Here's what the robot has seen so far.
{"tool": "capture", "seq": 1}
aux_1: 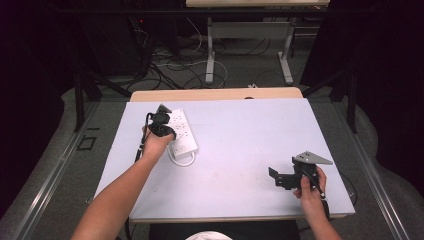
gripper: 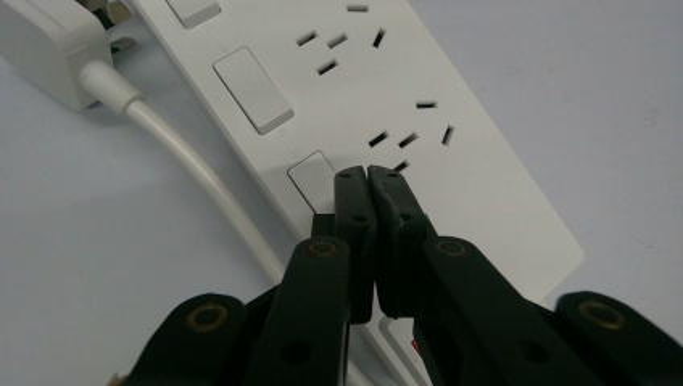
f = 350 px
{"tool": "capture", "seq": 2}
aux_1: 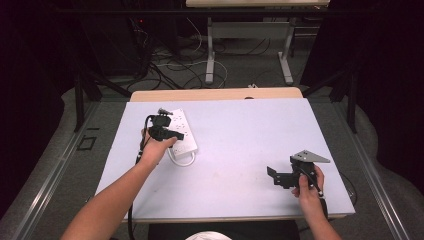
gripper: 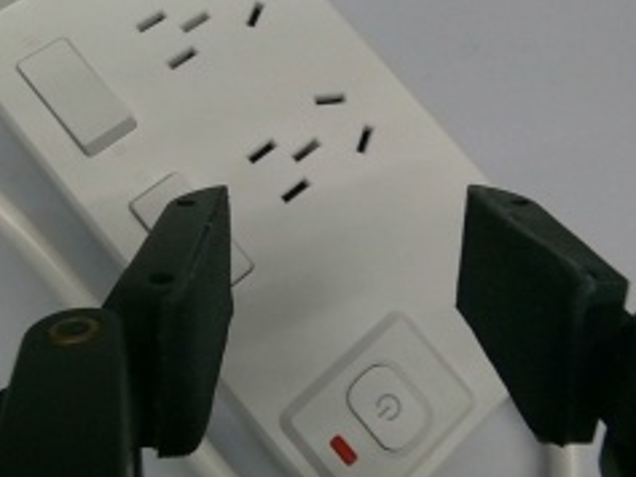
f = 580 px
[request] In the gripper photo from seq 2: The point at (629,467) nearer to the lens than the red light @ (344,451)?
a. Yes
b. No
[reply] a
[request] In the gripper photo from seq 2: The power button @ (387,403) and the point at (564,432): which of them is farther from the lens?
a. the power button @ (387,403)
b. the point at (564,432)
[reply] a
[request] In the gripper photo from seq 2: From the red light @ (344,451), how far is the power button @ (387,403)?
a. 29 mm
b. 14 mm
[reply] b
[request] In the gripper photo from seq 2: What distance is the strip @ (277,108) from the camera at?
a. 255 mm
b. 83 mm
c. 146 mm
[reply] c
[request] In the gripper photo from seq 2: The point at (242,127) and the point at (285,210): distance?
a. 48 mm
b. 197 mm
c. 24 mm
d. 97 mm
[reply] c
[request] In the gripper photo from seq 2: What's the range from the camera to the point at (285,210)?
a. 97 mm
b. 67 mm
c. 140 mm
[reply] c
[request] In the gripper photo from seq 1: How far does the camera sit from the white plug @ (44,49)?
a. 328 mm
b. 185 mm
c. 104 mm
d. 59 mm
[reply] c
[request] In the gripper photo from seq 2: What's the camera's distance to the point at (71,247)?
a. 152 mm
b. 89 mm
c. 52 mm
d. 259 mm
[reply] a
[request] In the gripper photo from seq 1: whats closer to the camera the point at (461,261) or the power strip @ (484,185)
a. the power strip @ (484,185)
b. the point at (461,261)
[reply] b
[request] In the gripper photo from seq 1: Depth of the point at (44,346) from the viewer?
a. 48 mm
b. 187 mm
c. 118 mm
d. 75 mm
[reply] c
